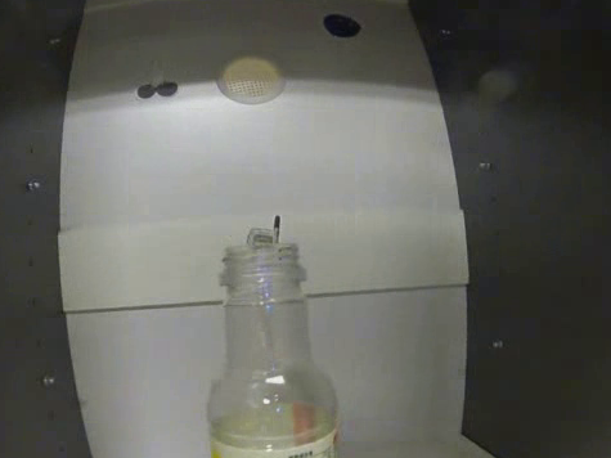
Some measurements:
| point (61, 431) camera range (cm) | 23 |
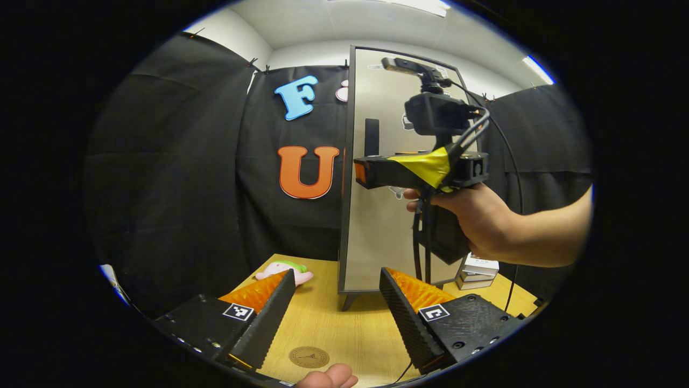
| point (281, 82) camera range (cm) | 77 |
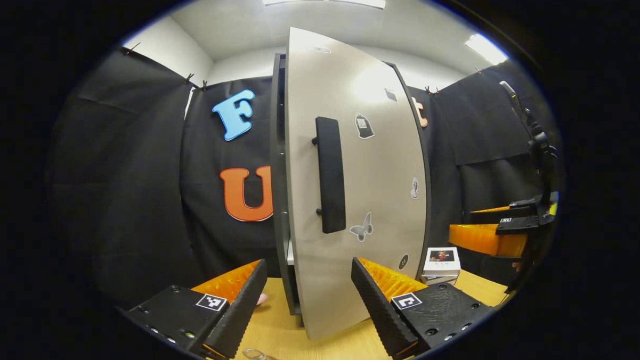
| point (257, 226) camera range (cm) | 70 |
